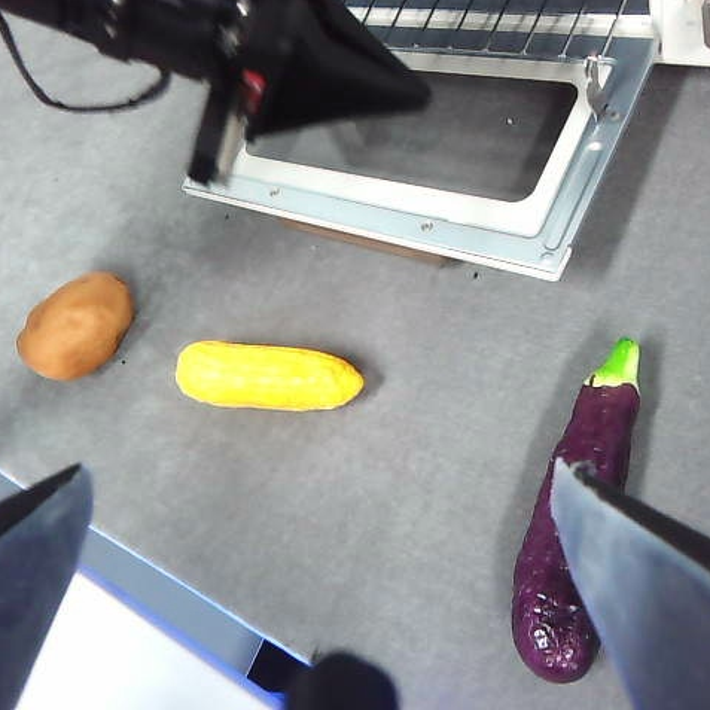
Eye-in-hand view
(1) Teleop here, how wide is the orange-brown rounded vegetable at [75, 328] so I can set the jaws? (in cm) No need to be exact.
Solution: Roughly 6cm
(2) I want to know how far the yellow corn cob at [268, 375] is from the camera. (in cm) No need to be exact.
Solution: Roughly 42cm
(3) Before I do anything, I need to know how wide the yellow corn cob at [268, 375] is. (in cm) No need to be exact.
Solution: Roughly 4cm
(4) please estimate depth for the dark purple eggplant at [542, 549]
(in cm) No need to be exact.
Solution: Roughly 33cm
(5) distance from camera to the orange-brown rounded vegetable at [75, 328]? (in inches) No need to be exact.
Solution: Roughly 19in
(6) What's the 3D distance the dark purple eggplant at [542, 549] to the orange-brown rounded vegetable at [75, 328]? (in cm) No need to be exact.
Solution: Roughly 35cm
